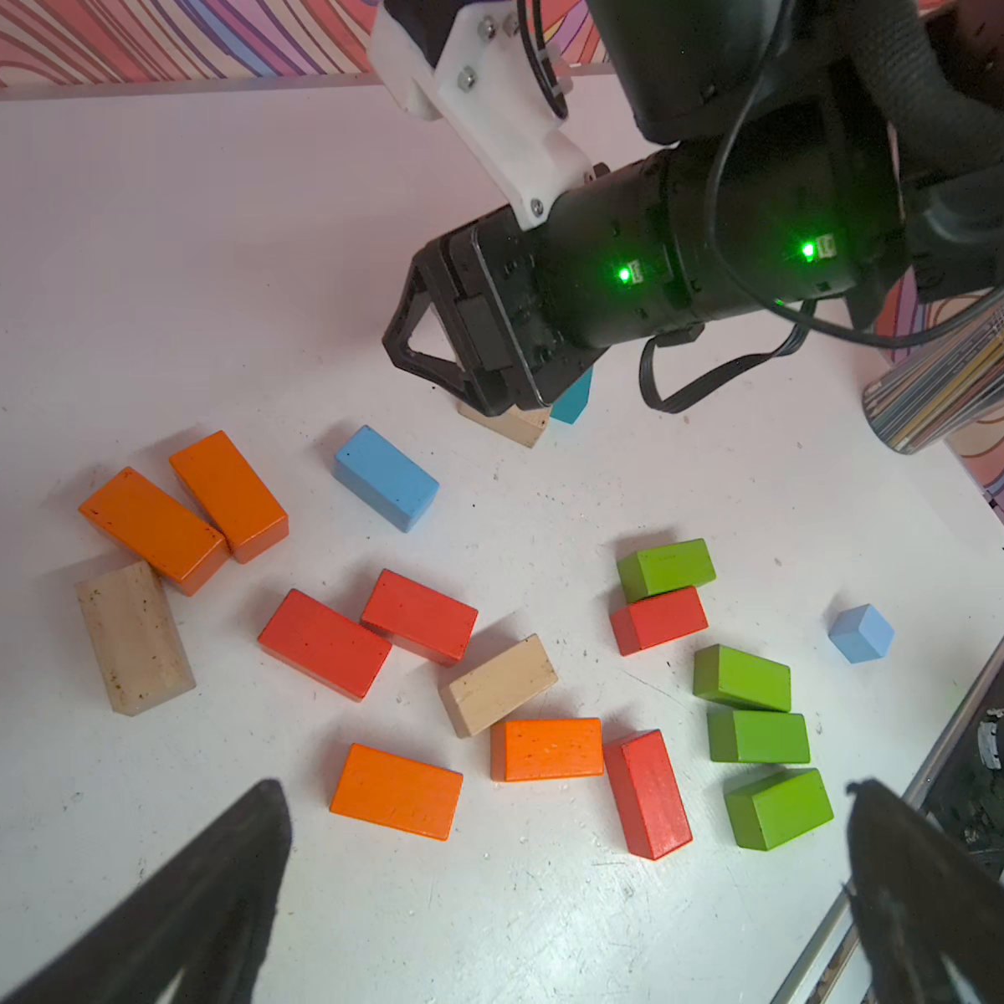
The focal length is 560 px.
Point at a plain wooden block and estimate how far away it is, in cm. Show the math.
Position in the image: (135, 642)
Endpoints: (111, 572), (156, 705)
Size in the image = sqrt((156 - 111)**2 + (705 - 572)**2) = 140 px
Real size ~ 6.2 cm
Depth = focal length * real size / size in the image = 560 * 6.2 / 140 = 24.8 cm
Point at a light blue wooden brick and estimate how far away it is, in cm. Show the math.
Position in the image: (376, 468)
Endpoints: (344, 446), (424, 511)
Size in the image = sqrt((424 - 344)**2 + (511 - 446)**2) = 103 px
Real size ~ 6.0 cm
Depth = focal length * real size / size in the image = 560 * 6.0 / 103 = 32.6 cm
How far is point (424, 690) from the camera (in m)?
0.325
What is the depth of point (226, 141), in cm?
41.5
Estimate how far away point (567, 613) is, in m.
0.378
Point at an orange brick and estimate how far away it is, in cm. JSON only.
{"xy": [130, 507], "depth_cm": 27.8}
